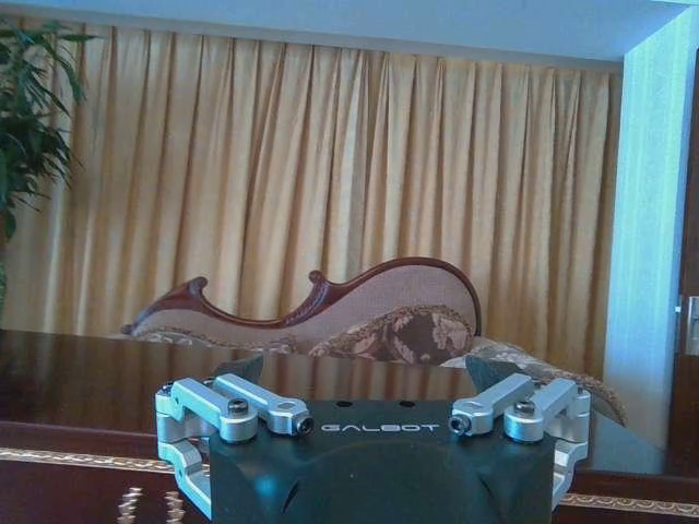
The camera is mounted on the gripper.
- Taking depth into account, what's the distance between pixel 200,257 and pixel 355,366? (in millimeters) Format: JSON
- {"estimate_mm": 2020}
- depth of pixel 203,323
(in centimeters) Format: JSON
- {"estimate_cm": 198.7}
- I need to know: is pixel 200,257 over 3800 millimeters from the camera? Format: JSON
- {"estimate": false}
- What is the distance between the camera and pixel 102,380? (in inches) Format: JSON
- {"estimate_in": 23.7}
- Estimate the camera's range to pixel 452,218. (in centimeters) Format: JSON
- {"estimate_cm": 263.1}
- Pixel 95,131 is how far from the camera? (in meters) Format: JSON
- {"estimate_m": 2.560}
